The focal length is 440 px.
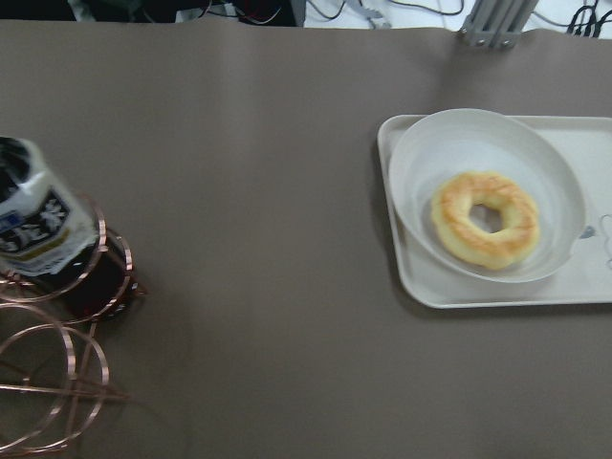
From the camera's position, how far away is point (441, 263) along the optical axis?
1.431ft

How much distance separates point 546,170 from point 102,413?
0.515 m

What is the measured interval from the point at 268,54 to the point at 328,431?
435 mm

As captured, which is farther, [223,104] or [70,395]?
[223,104]

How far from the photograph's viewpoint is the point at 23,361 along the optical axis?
1.220ft

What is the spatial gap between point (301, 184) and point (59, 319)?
10.23 inches

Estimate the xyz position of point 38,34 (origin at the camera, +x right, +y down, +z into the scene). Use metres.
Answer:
(-0.326, -0.240, 0.538)

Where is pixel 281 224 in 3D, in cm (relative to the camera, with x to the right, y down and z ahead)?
(-2.5, -0.8, 44.8)

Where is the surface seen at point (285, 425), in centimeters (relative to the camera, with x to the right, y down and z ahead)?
(-1.7, 15.8, 36.5)

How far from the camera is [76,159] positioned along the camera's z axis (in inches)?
18.25

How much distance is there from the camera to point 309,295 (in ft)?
1.366

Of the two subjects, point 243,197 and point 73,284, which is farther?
point 243,197

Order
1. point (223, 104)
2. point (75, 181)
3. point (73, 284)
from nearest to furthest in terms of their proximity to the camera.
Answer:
point (73, 284), point (75, 181), point (223, 104)

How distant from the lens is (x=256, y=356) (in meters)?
0.388

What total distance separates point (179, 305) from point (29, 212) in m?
0.165

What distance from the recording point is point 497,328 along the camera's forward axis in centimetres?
41.9

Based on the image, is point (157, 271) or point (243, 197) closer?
point (157, 271)

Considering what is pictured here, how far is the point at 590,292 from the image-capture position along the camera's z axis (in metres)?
0.445

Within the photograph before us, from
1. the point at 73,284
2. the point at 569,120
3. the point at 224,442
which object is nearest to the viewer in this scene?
the point at 73,284

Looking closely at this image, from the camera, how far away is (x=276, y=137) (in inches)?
19.61

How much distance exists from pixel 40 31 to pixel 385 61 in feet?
1.408

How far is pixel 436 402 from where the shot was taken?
1.257ft

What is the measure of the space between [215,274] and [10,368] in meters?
0.184
